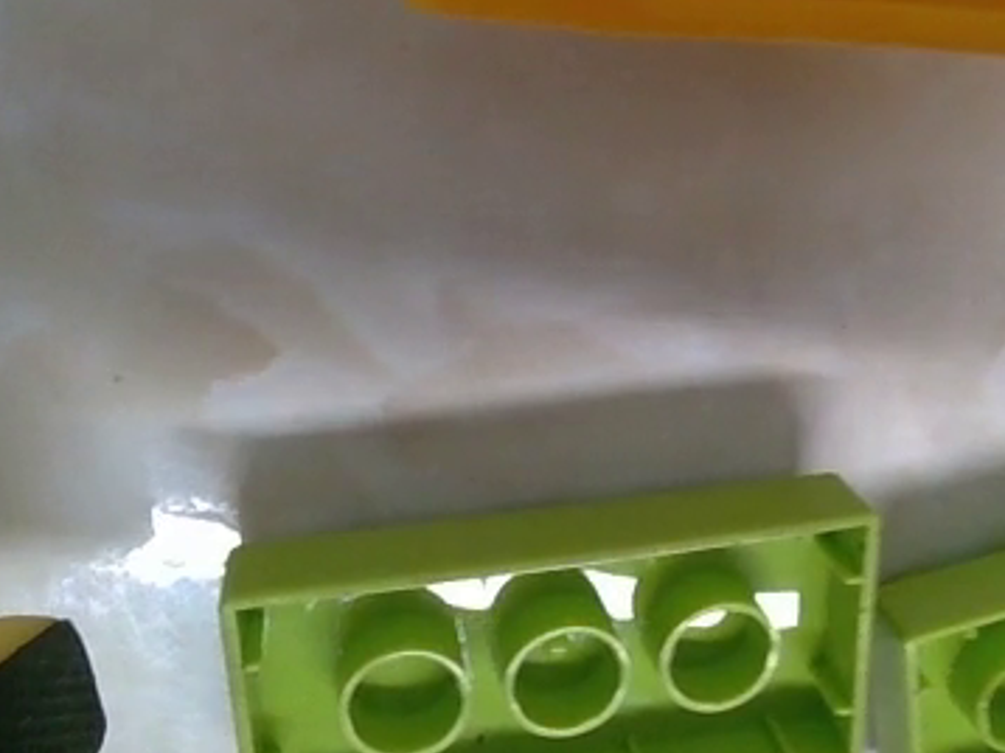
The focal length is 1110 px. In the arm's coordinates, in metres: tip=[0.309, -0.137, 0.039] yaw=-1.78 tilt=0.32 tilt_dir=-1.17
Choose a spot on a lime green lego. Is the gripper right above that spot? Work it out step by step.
Lime green lego: at (442, 681)
Going straight down, the gripper lands at: (541, 590)
Gap right in the picture ≈ -0.009 m
Gap up in the picture ≈ -0.010 m
Picture right, in the arm's axes = (cos(yaw), sin(yaw)) = (cos(-1.78), sin(-1.78)) = (-0.208, -0.978)
Picture up, in the arm's axes = (-sin(yaw), cos(yaw)) = (0.978, -0.208)
Move = gap right · picture right + gap up · picture up = -0.009 · (-0.208, -0.978) + (-0.010) · (0.978, -0.208) = (-0.008, 0.011) m
New position = tip + move = (0.309, -0.137) + (-0.008, 0.011) = (0.301, -0.126) m
Distance to move = √((-0.008)² + 0.011²) = 0.014 m
Lined up (within 0.02 m)? 0.014 < 0.02, so yes
